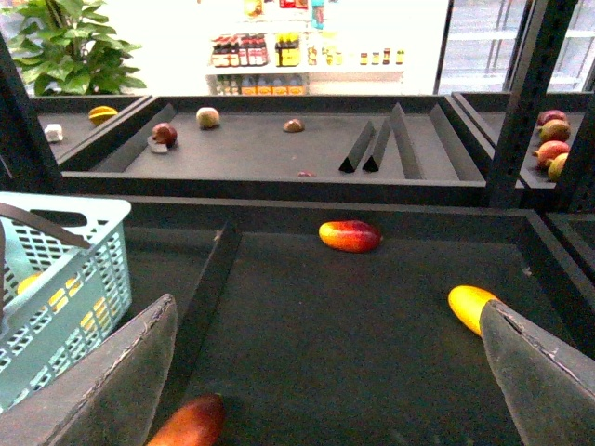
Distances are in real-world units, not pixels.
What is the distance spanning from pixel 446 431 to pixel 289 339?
24.9 cm

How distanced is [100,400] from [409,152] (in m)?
1.108

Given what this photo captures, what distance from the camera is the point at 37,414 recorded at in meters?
0.060

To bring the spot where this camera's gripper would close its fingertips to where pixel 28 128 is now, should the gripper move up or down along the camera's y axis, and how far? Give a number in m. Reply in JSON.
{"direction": "up", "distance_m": 0.243}

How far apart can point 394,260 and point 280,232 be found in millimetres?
250

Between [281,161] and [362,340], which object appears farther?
[281,161]

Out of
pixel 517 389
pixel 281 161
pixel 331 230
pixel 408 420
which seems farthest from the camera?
pixel 281 161

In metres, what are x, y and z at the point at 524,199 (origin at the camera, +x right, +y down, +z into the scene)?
(0.502, -0.063, 0.812)

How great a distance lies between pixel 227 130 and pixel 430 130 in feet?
2.417

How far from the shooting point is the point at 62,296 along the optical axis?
44.6 centimetres

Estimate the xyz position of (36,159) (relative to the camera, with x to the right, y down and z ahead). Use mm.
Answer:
(-614, -161, 862)

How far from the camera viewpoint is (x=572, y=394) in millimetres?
70

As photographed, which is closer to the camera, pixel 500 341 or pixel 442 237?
pixel 500 341

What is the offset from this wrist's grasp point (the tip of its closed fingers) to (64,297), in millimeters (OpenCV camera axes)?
(-297, 65, 355)

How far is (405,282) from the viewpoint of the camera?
682mm

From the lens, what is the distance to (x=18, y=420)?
5.9 centimetres

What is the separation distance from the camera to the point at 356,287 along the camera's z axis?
0.674 meters

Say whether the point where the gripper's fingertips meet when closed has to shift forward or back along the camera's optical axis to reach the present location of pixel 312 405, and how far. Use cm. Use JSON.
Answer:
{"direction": "forward", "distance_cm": 39.6}

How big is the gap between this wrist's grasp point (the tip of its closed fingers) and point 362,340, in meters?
0.513

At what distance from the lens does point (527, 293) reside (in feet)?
2.135

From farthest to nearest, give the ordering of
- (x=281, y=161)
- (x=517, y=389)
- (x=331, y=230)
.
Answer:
(x=281, y=161) > (x=331, y=230) > (x=517, y=389)

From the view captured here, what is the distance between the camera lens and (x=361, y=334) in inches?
23.16

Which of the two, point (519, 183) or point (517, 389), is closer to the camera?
point (517, 389)

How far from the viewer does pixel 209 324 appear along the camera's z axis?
60.9cm

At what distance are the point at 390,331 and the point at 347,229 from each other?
223 mm

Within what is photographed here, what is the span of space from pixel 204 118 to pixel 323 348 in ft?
3.579

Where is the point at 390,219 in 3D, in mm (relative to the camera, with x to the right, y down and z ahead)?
(192, -16, 764)
